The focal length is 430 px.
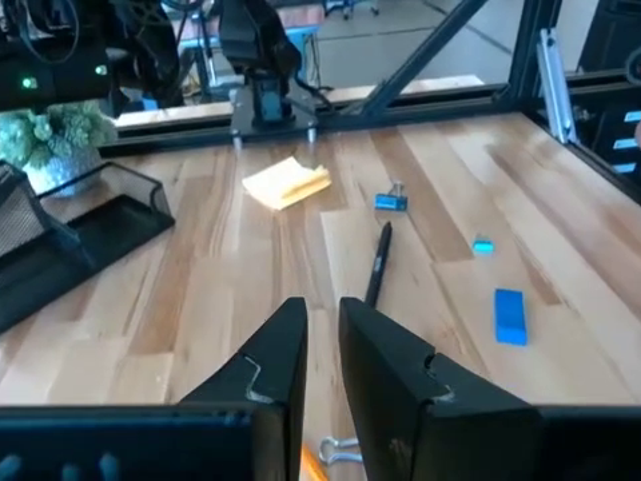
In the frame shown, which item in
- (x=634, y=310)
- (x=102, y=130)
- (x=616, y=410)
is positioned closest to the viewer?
(x=616, y=410)

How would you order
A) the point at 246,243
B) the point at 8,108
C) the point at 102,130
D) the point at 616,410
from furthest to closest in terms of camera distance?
the point at 102,130 > the point at 246,243 > the point at 8,108 > the point at 616,410

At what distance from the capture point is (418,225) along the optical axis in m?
0.453

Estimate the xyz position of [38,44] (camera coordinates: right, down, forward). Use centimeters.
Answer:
(-18.3, -12.7, 26.6)

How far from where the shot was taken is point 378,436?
0.254 ft

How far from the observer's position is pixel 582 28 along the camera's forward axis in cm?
321.3

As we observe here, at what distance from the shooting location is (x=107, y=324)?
365 millimetres

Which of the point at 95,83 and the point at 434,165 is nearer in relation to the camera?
the point at 95,83

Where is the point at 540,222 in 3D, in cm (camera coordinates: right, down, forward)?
(21.8, -1.8, 44.5)

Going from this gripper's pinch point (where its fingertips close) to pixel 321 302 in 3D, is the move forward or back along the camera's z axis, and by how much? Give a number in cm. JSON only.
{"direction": "forward", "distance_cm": 26.3}

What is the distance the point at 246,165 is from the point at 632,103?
22.44 inches

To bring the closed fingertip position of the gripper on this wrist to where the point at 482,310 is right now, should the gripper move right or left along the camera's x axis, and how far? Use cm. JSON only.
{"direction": "right", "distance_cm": 12.8}

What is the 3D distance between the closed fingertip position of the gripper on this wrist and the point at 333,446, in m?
0.196

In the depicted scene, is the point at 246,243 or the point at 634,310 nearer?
the point at 634,310

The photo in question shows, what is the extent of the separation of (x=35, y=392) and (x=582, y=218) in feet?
1.685

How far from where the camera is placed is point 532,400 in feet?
0.963

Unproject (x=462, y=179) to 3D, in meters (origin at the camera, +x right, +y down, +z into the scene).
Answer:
(0.165, -0.071, 0.518)

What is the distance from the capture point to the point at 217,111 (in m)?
0.726

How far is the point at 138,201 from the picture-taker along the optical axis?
1.665 feet

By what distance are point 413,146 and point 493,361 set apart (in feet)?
1.153

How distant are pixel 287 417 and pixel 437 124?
643mm

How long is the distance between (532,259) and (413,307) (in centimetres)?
12.6

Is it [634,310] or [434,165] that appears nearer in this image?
[634,310]

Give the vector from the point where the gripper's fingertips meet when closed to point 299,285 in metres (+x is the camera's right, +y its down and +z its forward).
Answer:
(-0.022, 0.020, 0.281)

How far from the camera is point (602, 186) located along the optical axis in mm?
489

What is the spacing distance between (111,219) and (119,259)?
0.076 m

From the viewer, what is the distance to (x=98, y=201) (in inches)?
20.73
